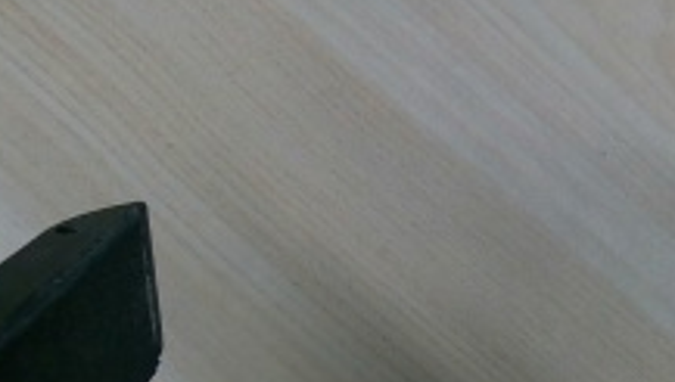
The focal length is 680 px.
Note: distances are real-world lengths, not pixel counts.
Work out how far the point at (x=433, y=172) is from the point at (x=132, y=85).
6.9 centimetres

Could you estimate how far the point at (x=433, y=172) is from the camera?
14.9 centimetres

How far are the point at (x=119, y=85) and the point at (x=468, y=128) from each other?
7.7 centimetres

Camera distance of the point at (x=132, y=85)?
15.4 centimetres

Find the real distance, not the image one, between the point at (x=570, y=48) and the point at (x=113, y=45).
10.5 centimetres

